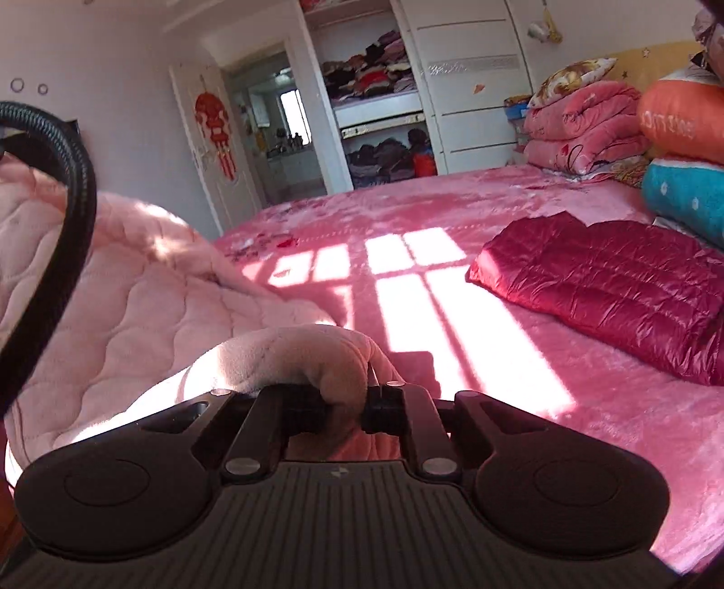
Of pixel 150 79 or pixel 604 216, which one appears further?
pixel 150 79

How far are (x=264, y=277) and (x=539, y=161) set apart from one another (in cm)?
123.6

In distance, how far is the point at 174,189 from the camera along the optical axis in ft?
7.013

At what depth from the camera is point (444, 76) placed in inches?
74.54

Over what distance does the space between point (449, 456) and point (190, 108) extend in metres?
3.019

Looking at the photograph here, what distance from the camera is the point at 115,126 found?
61.76 inches

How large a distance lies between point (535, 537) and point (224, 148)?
322.4 cm

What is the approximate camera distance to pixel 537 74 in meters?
1.648

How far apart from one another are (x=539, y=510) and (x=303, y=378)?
0.243 feet

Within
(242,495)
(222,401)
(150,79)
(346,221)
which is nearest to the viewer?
(242,495)

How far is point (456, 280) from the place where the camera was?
59.8 cm

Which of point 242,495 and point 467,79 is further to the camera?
point 467,79

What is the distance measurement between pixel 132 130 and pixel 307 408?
246.5cm

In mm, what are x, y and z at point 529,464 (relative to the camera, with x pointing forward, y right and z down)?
(54, 35, 33)

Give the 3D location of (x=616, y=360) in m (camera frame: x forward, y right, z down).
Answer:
(0.306, 0.318, 0.076)

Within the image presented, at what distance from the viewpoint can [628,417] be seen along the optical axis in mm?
240

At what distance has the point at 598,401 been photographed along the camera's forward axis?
0.272 m

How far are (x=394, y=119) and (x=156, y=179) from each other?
1726 millimetres

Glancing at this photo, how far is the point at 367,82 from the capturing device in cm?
208.6

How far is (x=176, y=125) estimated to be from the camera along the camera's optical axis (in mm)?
2144

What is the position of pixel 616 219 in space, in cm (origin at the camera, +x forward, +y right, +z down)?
(63.7, 67.0, -19.6)

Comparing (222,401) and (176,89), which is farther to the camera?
(176,89)

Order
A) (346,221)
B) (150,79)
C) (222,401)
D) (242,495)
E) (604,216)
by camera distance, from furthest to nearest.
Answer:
1. (150,79)
2. (346,221)
3. (604,216)
4. (222,401)
5. (242,495)
